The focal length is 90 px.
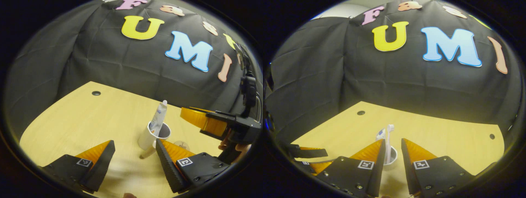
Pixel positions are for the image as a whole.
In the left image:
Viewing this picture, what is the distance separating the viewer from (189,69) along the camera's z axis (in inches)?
22.09

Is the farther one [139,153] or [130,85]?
[130,85]

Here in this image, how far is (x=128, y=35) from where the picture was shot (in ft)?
1.706

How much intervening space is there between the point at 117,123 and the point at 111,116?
0.169ft

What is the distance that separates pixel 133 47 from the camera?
1.854 ft

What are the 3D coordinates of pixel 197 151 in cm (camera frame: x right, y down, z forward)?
(31.1, 27.8, 25.0)

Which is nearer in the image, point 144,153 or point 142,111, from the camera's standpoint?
point 144,153

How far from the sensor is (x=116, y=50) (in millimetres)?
594

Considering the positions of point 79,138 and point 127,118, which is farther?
point 127,118

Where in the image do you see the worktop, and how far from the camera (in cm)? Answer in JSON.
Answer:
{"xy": [81, 123], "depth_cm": 30.1}

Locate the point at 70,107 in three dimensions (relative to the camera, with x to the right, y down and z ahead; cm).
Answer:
(-30.8, 4.7, 36.6)

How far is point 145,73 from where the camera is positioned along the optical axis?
64.7 centimetres

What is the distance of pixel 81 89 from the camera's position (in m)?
0.552

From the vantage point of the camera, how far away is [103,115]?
377 mm

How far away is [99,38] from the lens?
54.9cm

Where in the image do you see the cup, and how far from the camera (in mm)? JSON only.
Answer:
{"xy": [152, 137], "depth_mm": 228}

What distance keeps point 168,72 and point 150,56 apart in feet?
0.651

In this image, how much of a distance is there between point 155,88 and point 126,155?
1.939 ft

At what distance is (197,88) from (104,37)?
95.3 cm
